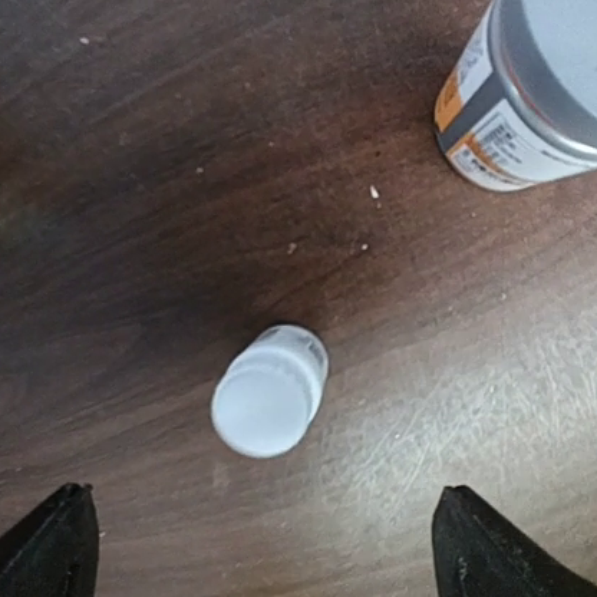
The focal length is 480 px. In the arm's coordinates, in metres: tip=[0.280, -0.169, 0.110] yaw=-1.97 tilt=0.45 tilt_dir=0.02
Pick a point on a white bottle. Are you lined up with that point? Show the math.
White bottle: at (266, 403)
Going straight down, the gripper lands at: (295, 444)
Offset right in the image ≈ -0.008 m
Offset up in the image ≈ 0.012 m
Image right, in the arm's axes = (cos(yaw), sin(yaw)) = (cos(-1.97), sin(-1.97)) = (-0.389, -0.921)
Image up, in the arm's axes = (-sin(yaw), cos(yaw)) = (0.921, -0.389)
Move = offset right * image right + offset up * image up = -0.008 * (-0.389, -0.921) + 0.012 * (0.921, -0.389) = (0.014, 0.003) m
Target = tip + move = (0.280, -0.169) + (0.014, 0.003) = (0.294, -0.166) m
Distance to move = sqrt(0.014^2 + 0.003^2) = 0.014 m
Lined up (within 0.02 m)? 0.014 < 0.02, so yes
